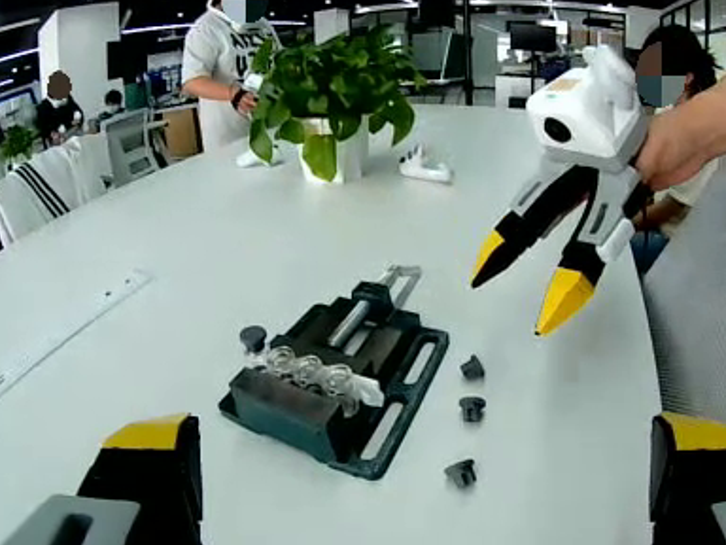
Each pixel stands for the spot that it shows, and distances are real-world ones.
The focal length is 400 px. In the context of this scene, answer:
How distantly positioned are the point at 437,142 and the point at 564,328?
0.782m

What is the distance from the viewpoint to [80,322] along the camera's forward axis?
40.0cm

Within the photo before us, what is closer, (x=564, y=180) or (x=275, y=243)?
(x=564, y=180)

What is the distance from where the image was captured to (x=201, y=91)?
1308 millimetres

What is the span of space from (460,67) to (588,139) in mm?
1818

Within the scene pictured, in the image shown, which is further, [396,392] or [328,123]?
[328,123]

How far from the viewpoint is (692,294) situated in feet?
0.898

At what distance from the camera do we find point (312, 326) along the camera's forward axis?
33.2 cm

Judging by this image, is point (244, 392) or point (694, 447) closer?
point (694, 447)

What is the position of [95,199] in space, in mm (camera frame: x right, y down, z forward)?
(-729, -179, 889)

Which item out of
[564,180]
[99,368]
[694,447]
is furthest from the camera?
[99,368]

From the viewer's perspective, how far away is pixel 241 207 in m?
0.686

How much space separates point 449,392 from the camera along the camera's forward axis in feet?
0.924

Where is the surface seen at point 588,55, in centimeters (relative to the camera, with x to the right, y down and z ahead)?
(15.6, -15.4, 22.0)

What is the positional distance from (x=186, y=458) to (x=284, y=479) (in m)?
0.171

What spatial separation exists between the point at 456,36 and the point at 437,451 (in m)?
1.928

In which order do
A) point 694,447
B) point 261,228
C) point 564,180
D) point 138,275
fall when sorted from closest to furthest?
1. point 694,447
2. point 564,180
3. point 138,275
4. point 261,228

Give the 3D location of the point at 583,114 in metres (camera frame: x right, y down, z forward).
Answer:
(0.141, -0.103, 0.217)

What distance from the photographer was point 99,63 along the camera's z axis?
4.103 m

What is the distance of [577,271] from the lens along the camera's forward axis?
9.55 inches

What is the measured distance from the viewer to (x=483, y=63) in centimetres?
470.2

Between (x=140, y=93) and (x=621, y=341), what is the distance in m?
4.182

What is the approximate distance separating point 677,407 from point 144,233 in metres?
0.770
